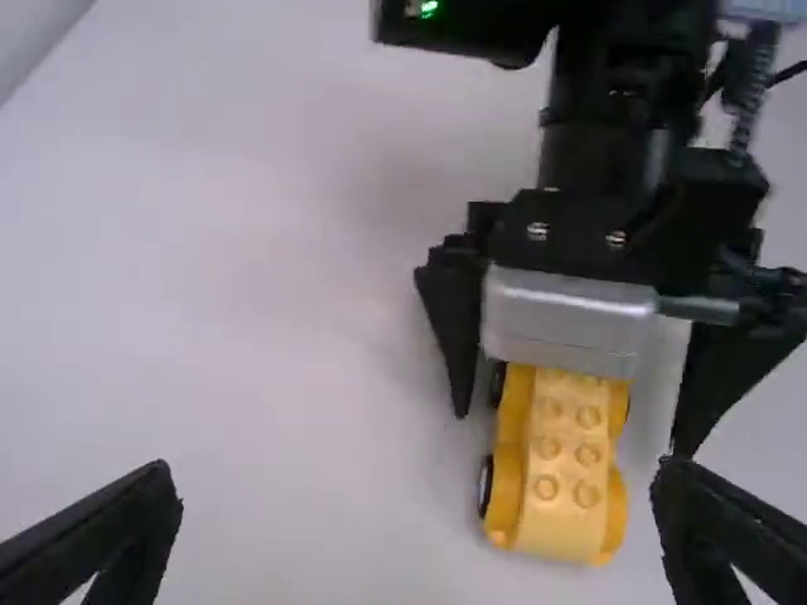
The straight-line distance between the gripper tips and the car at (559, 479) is 0.119 meters.
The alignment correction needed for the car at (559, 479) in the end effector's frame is 0.057 meters to the right and 0.074 meters down.
